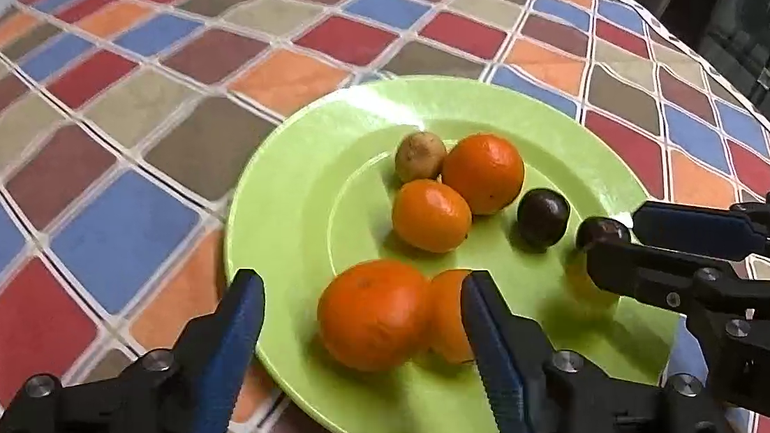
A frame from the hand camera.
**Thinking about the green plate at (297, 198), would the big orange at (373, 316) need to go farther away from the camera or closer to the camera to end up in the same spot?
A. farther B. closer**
A. farther

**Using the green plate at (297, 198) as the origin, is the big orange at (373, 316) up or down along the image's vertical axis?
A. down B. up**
A. down

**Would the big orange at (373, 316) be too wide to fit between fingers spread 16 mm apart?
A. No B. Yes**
B. Yes

